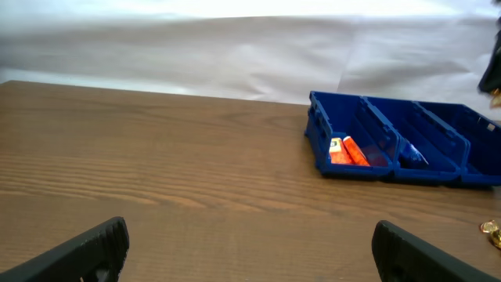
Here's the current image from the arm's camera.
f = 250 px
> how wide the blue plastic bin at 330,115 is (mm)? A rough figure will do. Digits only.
151
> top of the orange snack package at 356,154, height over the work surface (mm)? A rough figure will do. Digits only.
40
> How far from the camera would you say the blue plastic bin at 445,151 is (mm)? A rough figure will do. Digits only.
384
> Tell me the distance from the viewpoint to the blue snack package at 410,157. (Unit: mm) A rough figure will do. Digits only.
403
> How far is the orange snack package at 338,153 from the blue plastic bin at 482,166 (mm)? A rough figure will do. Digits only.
258
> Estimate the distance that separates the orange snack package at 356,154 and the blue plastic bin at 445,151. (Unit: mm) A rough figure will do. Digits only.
135
